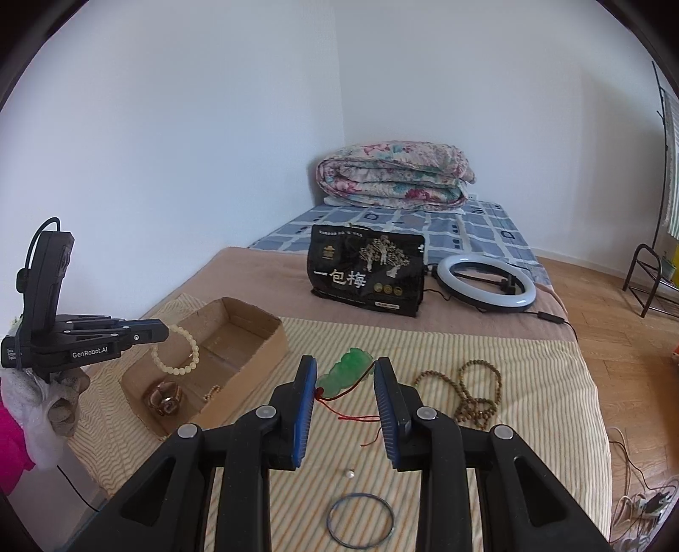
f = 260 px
Q: To be placed on the watch, does the black snack bag at 365,276 have to go down or up in the frame?
A: down
Q: To bring the green jade pendant to the watch, is the motion to the right or to the left in the image?
A: left
Q: Is the black snack bag at 365,276 positioned nearer to the camera than the green jade pendant, or farther away from it? Answer with closer or farther.
A: farther
Q: Is the black snack bag at 365,276 too wide to go between the gripper's fingers at their full opening of 24 cm?
A: No.
Q: Depth relative to the camera, the green jade pendant vs the striped cloth at 531,425: closer or farther?
A: closer
Q: In the wrist camera image, does the watch need to be moved right or left to be at the striped cloth at 531,425?
A: right
Q: Toward the small pearl: must the watch shift left or right in the frame?
A: right
